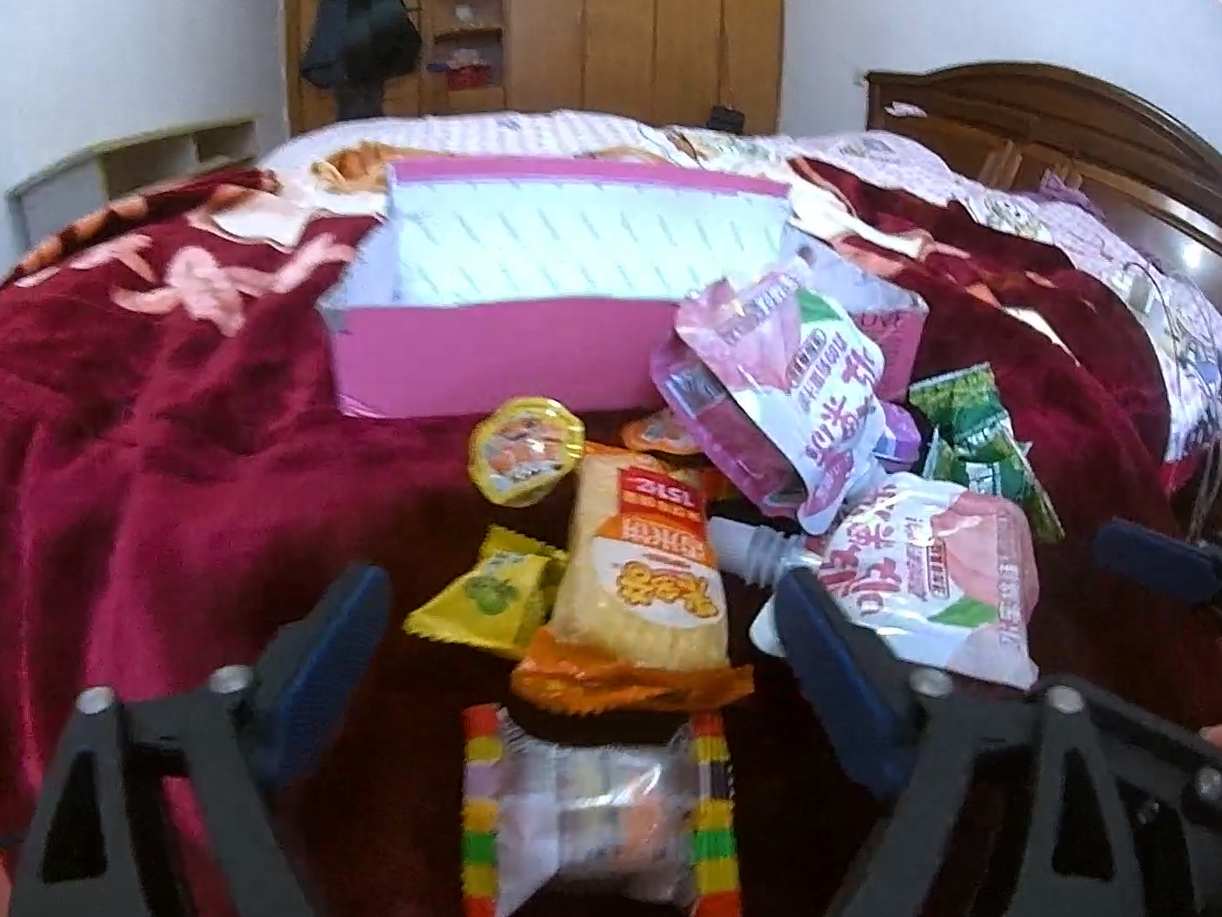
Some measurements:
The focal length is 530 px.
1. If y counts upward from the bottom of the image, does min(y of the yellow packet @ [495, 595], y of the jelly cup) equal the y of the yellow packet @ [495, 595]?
yes
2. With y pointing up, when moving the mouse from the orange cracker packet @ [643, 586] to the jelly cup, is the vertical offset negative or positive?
positive
